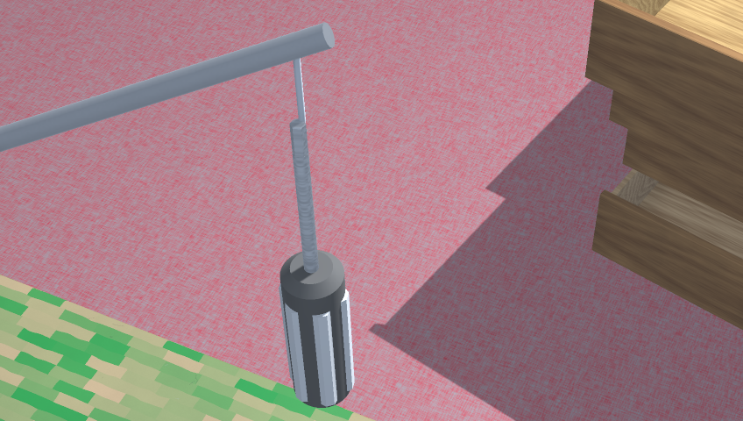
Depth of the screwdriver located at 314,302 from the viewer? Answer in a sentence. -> The range from the camera to the screwdriver located at 314,302 is 35.6 cm.
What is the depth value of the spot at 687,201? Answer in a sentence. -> The distance between the lens and the spot at 687,201 is 193.8 cm.
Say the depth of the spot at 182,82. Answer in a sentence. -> The depth of the spot at 182,82 is 31.0 cm.
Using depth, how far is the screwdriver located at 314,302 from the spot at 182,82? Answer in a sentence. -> The distance separating the screwdriver located at 314,302 and the spot at 182,82 is roughly 7.8 cm.
